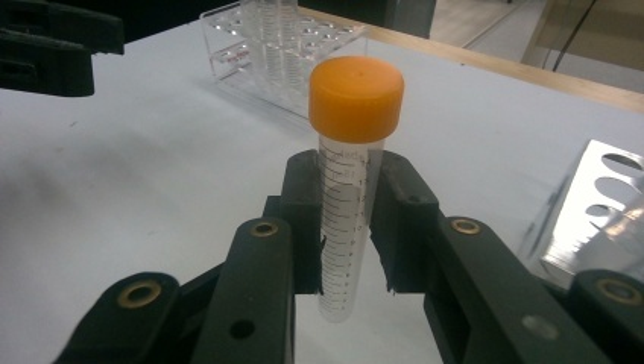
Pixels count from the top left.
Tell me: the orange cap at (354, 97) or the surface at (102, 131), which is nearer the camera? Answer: the orange cap at (354, 97)
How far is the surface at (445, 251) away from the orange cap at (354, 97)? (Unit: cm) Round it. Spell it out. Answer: four centimetres
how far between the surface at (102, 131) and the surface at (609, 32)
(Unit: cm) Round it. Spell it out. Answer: one hundred fifty-seven centimetres
